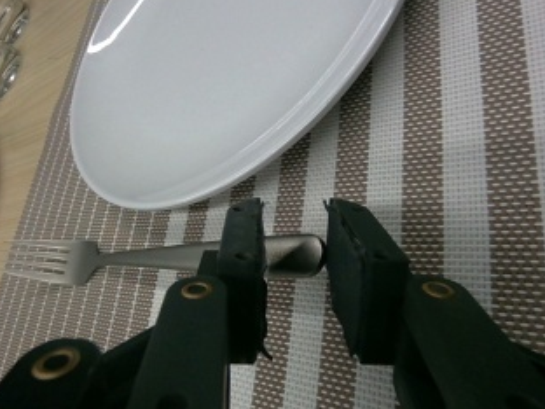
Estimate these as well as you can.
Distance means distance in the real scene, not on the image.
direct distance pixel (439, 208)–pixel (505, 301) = 1.2in
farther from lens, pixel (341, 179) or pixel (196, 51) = pixel (196, 51)
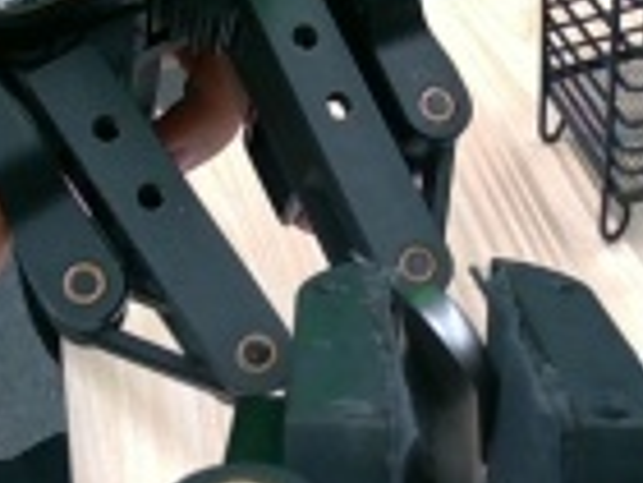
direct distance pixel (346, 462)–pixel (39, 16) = 2.9in
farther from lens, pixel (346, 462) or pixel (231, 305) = pixel (231, 305)
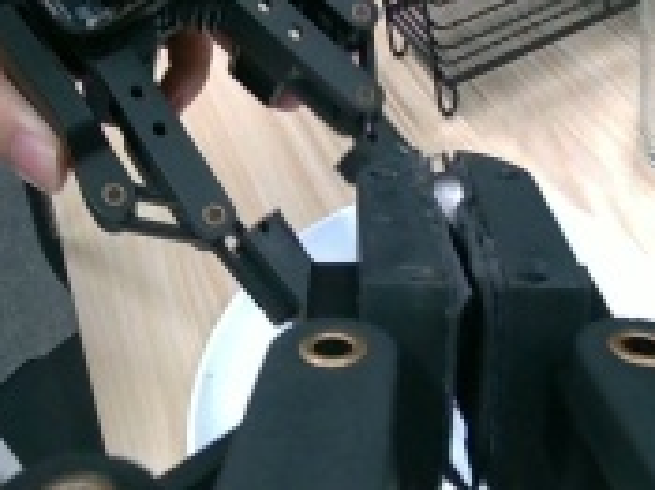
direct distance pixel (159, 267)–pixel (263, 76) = 8.6in
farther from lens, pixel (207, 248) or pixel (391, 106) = pixel (391, 106)
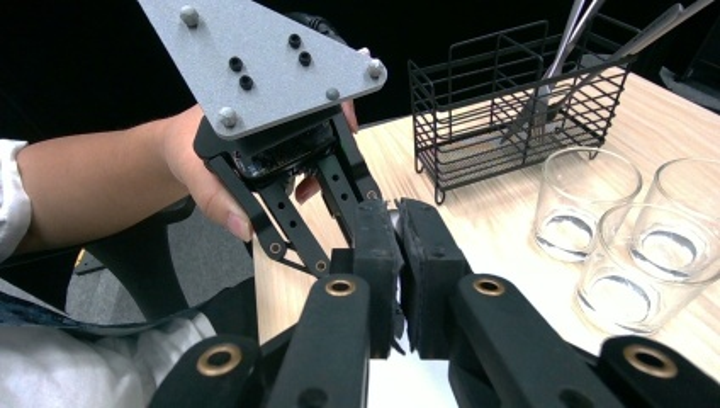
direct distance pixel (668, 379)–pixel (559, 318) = 11.7in
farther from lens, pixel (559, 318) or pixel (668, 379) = pixel (559, 318)
